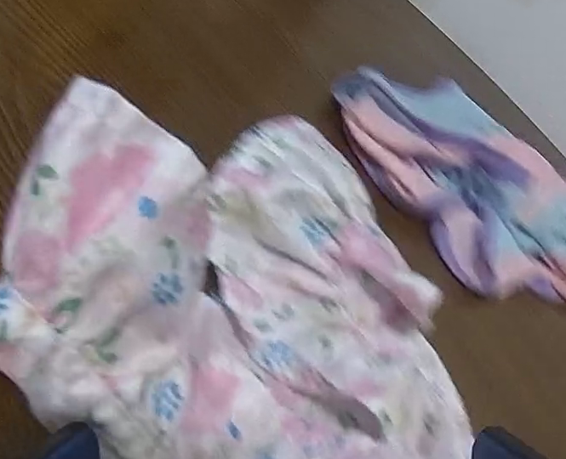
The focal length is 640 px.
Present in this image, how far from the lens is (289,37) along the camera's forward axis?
41.7 centimetres

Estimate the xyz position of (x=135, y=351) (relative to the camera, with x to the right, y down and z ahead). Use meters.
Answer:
(-0.034, 0.028, 0.143)

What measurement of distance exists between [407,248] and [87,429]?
218 millimetres

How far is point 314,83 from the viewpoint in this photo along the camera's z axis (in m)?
0.385

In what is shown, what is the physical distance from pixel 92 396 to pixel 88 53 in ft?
0.630

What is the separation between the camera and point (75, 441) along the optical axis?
0.121 m

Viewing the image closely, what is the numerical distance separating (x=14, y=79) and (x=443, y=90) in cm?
35.5

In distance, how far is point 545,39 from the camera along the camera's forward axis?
2.158 ft

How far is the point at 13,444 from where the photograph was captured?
145 millimetres

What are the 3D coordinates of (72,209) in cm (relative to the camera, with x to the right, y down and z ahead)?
(-5.2, -0.5, 15.0)

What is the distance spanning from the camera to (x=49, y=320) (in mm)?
143

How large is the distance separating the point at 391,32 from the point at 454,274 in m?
0.317

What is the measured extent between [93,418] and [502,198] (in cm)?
29.7

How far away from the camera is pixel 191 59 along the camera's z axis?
0.325 meters

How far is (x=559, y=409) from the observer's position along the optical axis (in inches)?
11.90

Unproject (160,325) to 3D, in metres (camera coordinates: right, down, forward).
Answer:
(-0.029, 0.022, 0.146)

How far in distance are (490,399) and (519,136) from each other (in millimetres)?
390

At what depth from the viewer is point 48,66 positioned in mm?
254
